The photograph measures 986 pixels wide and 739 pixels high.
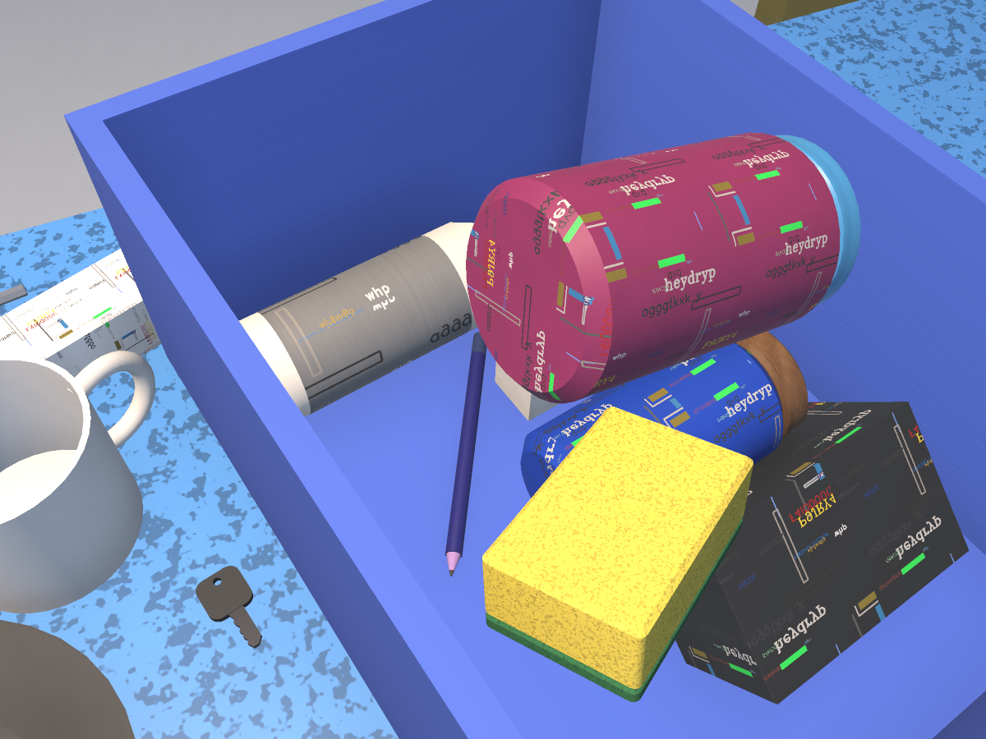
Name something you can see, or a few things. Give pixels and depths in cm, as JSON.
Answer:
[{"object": "bottle", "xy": [367, 319], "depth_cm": 47.7}, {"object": "mug", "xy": [86, 497], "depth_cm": 41.0}]

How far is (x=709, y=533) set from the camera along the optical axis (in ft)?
0.96

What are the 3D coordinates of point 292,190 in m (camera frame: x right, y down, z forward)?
(-0.104, -0.093, 0.483)

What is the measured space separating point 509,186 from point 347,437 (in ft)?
0.71

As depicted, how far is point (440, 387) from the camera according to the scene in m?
0.52

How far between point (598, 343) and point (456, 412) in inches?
8.35

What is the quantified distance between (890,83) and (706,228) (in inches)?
18.32

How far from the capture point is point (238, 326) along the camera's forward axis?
33.0 centimetres

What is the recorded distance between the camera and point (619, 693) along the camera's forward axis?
11.15 inches

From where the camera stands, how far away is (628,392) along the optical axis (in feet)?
1.26

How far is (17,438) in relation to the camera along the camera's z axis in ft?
1.55

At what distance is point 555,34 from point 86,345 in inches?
12.04

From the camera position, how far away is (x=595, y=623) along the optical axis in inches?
10.65

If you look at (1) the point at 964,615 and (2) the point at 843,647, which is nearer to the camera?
(2) the point at 843,647

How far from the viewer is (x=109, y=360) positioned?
44.1 centimetres

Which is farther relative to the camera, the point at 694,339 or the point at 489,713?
the point at 694,339

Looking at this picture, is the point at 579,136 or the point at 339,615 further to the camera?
the point at 579,136

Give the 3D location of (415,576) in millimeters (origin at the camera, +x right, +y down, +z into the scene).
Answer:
(-38, 100, 453)
